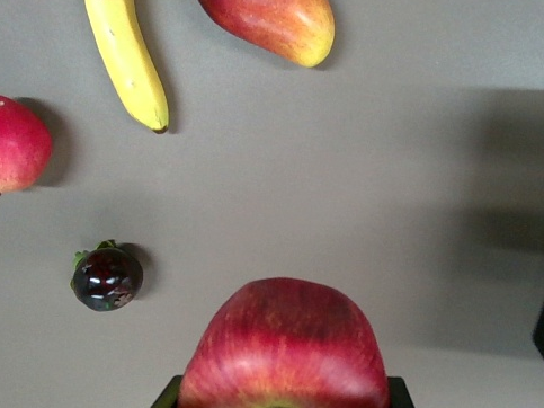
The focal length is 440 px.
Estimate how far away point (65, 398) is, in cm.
49.9
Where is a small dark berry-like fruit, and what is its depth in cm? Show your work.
Pixel: (105, 280)
Opposite edges: (92, 250), (121, 306)
Size in pixels = √((121 - 92)² + (306 - 250)²) = 63 px
Actual size ≈ 5.8 cm
Depth = focal length × actual size / size in pixels = 440 × 5.8 / 63 = 40.5 cm
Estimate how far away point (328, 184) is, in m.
0.404
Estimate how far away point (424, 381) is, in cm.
47.2
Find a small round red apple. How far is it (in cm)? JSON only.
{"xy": [285, 396], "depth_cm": 12.2}
